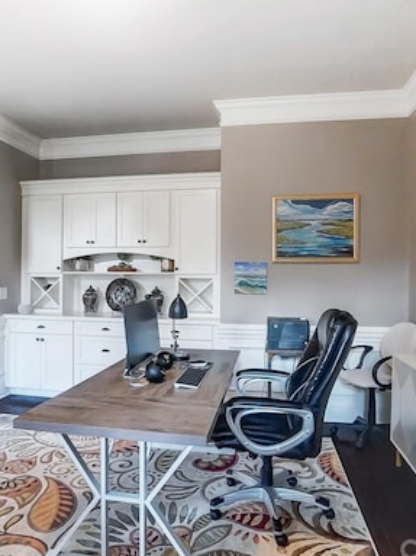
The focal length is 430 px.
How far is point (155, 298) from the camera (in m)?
4.69
